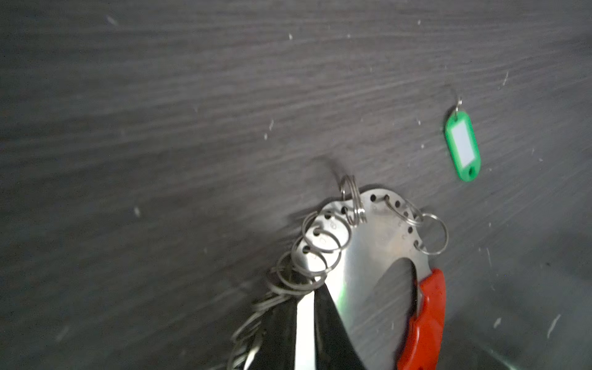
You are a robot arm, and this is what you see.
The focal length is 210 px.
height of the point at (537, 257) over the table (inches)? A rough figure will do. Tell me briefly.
It's 0 inches up.
